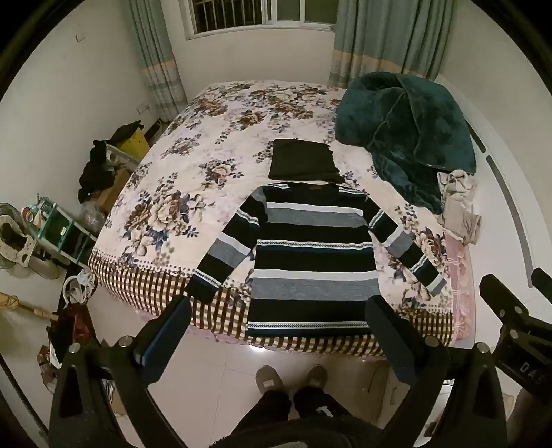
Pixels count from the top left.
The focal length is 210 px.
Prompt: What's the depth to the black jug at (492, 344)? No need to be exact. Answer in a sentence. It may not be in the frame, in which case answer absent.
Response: absent

Prompt: Range to the surface at (270, 100)? No need to be exact. Answer in a sentence.
Response: From the look of it, the surface at (270, 100) is 1.19 m from the camera.

Prompt: Which is closer to the camera if you compare the folded dark garment at (304, 160) and the surface at (111, 167)? Answer in a sentence. It may not be in the frame, in which case answer absent.
Response: Between the folded dark garment at (304, 160) and the surface at (111, 167), the one that comes first in depth is the folded dark garment at (304, 160).

Prompt: How far back is the surface at (268, 78) relative to the heaped dark green plush blanket at (407, 134), as seen by the camera? No need to be exact. Answer in a sentence. It may not be in the frame, in which case answer absent.
Response: Along the viewing axis, the surface at (268, 78) lies beyond the heaped dark green plush blanket at (407, 134) by 0.66 m.

Prompt: How much distance separates the camera from the bed at (242, 114)? No need to be exact. Answer in a sentence. It may not be in the frame, in which case answer absent.
Response: The range from the camera to the bed at (242, 114) is 1.13 m.

